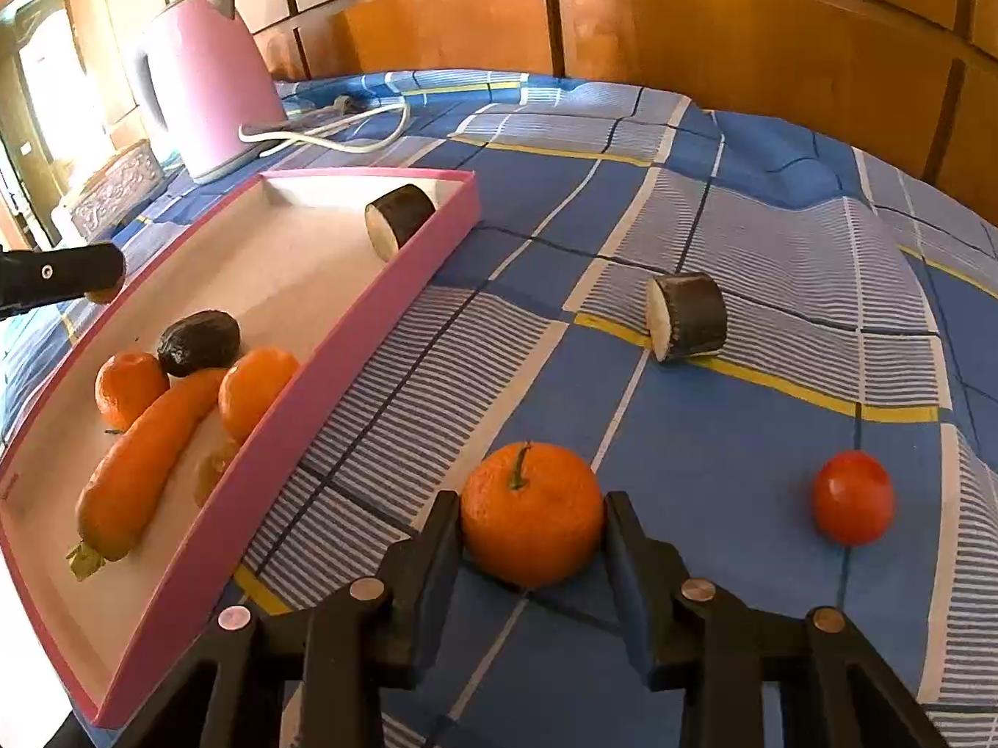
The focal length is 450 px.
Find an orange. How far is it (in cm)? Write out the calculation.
Position in the image: (530, 505)
Edge pixels: (461, 515), (604, 515)
Size in the image = 604 - 461 = 143 px
True size: about 3.5 cm
Depth = focal length * true size / size in the image = 450 * 3.5 / 143 = 11.0 cm
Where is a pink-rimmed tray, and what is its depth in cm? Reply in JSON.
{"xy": [281, 253], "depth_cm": 23.8}
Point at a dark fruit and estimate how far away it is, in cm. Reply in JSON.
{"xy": [203, 339], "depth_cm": 15.9}
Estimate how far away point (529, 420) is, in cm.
15.5
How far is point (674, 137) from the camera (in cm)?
27.4
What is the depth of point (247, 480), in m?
0.12
